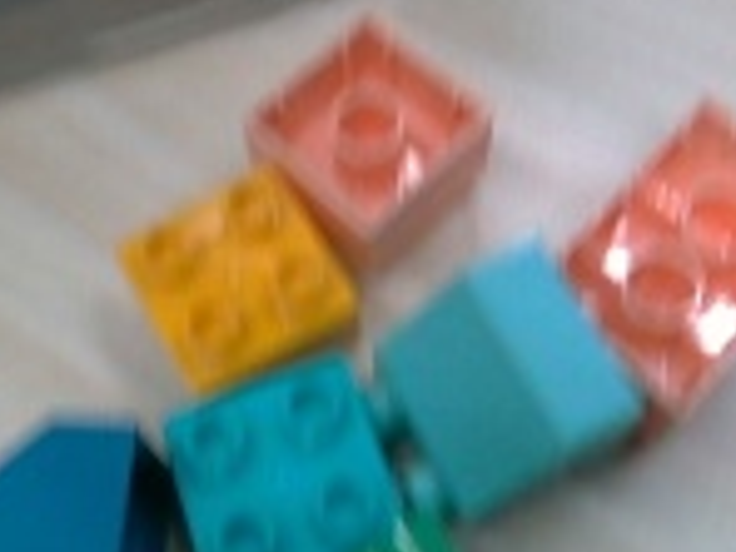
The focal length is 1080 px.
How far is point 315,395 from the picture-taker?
6.74 inches

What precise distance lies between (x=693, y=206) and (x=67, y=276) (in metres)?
0.114

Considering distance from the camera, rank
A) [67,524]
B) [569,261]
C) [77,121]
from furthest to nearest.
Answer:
[77,121], [569,261], [67,524]

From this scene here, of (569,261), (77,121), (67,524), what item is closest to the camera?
(67,524)

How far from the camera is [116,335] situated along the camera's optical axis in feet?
0.653

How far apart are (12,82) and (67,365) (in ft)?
0.204

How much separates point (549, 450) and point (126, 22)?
11.8 cm

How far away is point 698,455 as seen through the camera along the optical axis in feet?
0.618

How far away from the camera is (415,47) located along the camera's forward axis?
0.222 meters

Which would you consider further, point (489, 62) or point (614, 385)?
point (489, 62)

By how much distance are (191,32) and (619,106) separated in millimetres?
89

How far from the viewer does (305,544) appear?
164mm

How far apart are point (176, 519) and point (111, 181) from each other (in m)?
0.069

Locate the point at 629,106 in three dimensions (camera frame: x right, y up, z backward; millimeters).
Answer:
(51, 33, -215)

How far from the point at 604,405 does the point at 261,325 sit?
0.057m

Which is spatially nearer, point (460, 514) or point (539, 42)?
point (460, 514)

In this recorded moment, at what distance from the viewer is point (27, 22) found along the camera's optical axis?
0.199 m

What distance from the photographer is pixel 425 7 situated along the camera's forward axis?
22.5cm

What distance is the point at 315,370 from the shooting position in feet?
0.565

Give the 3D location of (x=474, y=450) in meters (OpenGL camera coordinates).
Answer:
(0.016, -0.027, -0.168)

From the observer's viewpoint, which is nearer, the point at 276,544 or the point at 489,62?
the point at 276,544

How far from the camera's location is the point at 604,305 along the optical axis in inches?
6.98

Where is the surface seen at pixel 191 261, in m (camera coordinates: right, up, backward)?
(-0.030, 0.003, -0.181)
